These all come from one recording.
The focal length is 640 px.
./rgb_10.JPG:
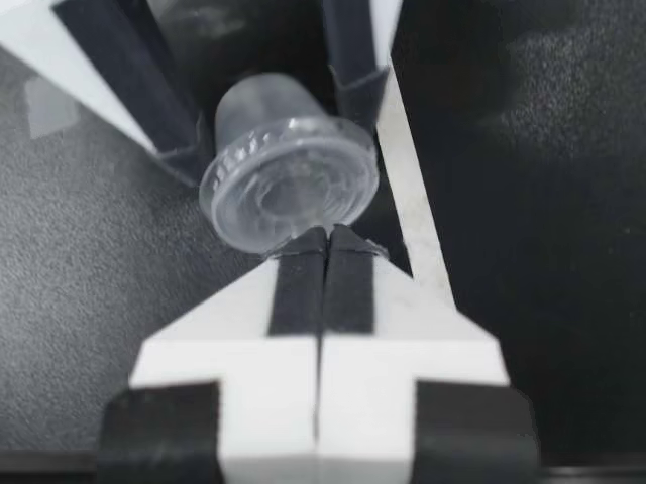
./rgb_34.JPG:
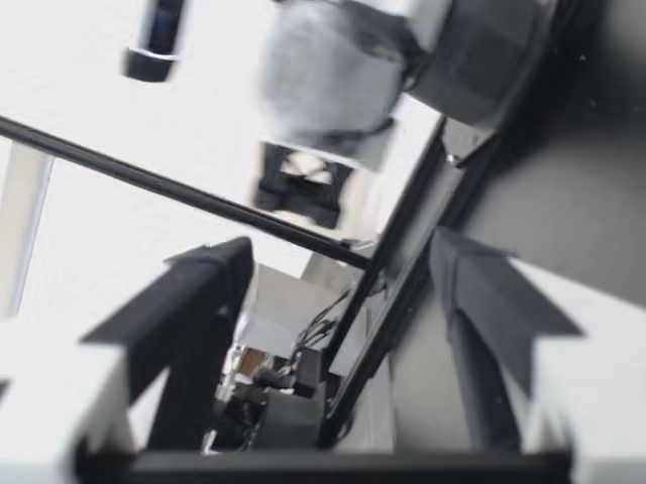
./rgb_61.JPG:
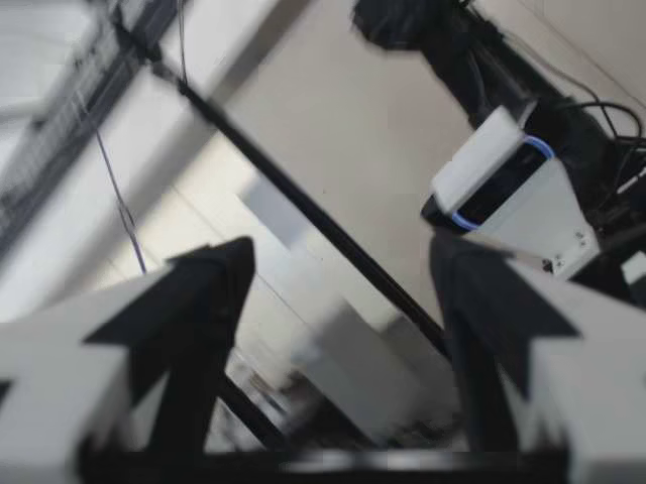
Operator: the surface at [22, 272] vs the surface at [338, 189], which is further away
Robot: the surface at [22, 272]
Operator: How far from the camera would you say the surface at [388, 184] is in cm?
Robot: around 171 cm
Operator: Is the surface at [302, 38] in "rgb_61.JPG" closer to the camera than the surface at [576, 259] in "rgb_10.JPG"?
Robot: no
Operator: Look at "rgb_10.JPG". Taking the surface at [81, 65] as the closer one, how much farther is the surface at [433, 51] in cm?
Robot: around 7 cm
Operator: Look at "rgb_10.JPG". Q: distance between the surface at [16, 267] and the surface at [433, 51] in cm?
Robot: around 15 cm
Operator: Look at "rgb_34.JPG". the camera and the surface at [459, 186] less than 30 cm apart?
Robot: no
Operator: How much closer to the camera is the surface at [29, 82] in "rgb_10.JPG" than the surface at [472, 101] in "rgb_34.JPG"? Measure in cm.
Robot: 36 cm
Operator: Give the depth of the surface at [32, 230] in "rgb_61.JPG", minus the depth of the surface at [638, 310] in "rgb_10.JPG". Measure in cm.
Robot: 216 cm
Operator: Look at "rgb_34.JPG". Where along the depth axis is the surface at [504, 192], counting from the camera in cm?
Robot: around 56 cm
